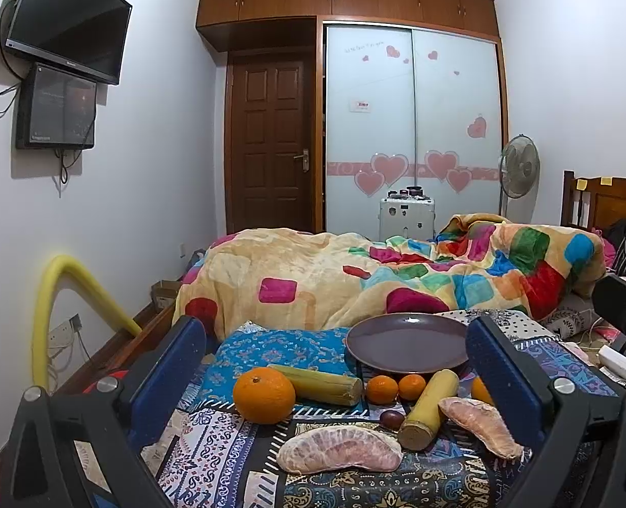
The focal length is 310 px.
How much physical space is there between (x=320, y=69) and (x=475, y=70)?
125.4 centimetres

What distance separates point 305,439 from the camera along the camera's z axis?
10.05 inches

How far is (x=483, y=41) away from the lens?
184.5 cm

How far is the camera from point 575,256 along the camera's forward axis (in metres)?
0.62

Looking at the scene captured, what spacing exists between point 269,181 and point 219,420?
8.889 feet

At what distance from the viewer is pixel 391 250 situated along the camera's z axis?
3.969ft

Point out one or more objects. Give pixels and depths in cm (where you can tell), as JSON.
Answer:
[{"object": "colourful blanket", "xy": [385, 272], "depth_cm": 78.9}, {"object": "small dark fruit", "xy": [389, 417], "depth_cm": 28.2}, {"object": "empty purple plate", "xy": [409, 341], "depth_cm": 45.1}, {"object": "yellow foam tube", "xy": [43, 307]}]

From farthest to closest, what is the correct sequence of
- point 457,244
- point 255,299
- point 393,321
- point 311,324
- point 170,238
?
point 170,238 → point 457,244 → point 255,299 → point 311,324 → point 393,321

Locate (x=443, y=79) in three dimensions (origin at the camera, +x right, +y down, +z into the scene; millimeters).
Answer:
(995, -1341, 1984)

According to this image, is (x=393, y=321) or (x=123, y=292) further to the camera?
(x=123, y=292)

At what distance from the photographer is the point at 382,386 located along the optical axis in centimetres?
32.2

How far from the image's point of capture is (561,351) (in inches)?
13.58

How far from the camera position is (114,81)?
105.2cm

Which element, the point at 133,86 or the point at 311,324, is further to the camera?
the point at 133,86

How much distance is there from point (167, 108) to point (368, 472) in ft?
7.16

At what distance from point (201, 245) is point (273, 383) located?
2445mm

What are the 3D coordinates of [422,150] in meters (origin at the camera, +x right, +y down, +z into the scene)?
(0.817, -0.768, 2.149)

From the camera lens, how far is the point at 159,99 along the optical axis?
1.65m
